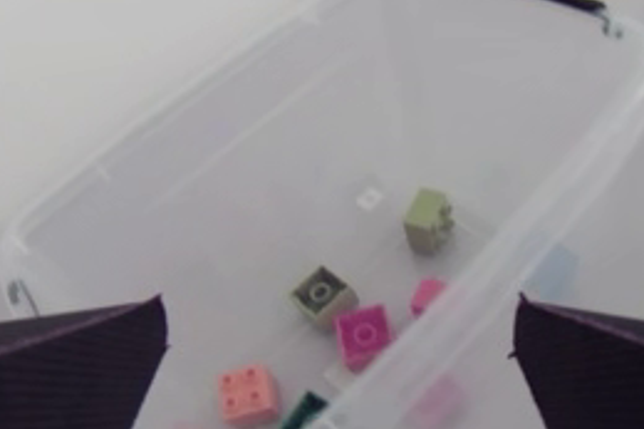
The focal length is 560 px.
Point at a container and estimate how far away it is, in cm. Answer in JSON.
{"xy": [469, 90], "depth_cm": 33.3}
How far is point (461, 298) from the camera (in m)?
0.159
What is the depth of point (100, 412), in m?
0.076
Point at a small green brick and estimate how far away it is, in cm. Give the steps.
Pixel: (429, 221)
Opposite edges: (428, 189), (428, 254)
Size in pixels = 254 - 189 = 65 px
True size ≈ 4.3 cm
Distance from the camera = focal length * true size / size in pixels = 560 * 4.3 / 65 = 37.0 cm
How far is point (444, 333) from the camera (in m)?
0.156
